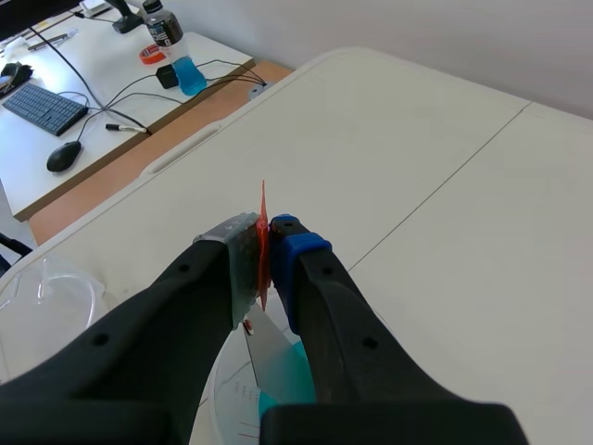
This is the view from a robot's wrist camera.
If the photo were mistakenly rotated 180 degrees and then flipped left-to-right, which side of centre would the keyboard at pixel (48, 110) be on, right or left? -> Left
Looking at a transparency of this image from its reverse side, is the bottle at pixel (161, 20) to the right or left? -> Right
